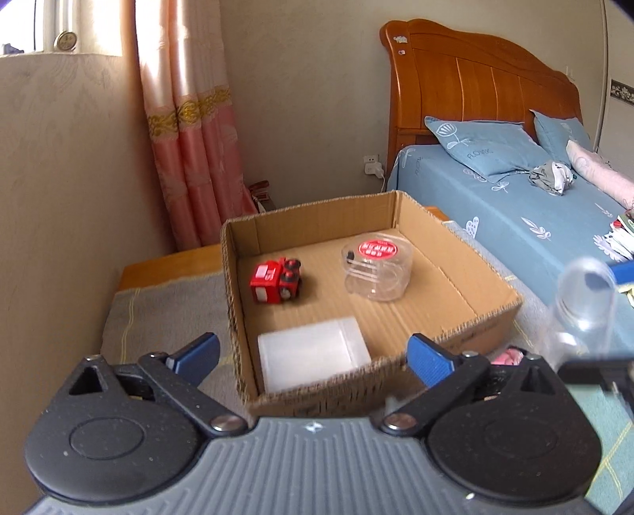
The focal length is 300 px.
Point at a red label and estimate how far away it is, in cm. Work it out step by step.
Pixel: (378, 249)
Edges: (358, 249), (397, 249)
Apparent size = 397 − 358 = 39 px
Physical size ≈ 4.3 cm
Depth = focal length × physical size / apparent size = 300 × 4.3 / 39 = 33.1 cm
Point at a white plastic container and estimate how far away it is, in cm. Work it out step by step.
Pixel: (313, 359)
Edges: (260, 365), (365, 343)
Apparent size = √((365 − 260)² + (365 − 343)²) = 107 px
Physical size ≈ 8.3 cm
Depth = focal length × physical size / apparent size = 300 × 8.3 / 107 = 23.3 cm
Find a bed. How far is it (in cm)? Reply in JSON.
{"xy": [515, 206], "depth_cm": 76.1}
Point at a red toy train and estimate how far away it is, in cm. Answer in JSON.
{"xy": [276, 280], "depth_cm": 30.6}
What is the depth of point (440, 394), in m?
0.069
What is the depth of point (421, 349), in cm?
12.0
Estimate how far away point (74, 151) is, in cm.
28.2
